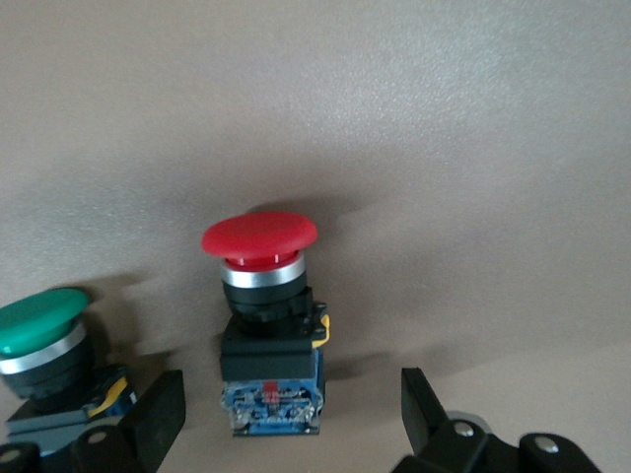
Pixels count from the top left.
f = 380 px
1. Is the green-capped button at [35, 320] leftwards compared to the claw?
Yes.
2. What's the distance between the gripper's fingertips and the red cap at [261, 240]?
Estimated at 7.2 cm.
